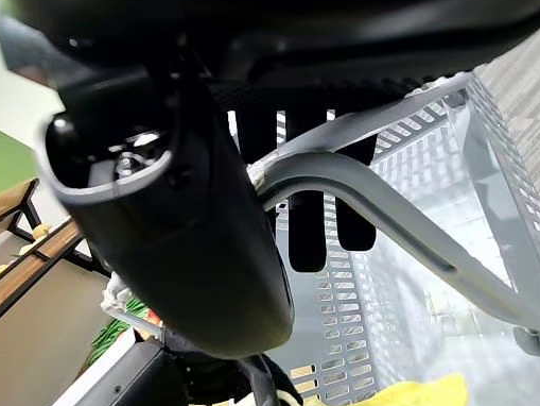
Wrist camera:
depth at the point at (431, 87)	100 mm
the point at (386, 362) z-depth	362 mm
the point at (360, 311) depth beyond the point at (216, 289)	327 mm
direct distance the point at (241, 401)–the point at (390, 261)	273 mm
farther item, the point at (241, 401) vs the point at (390, 261)	the point at (390, 261)
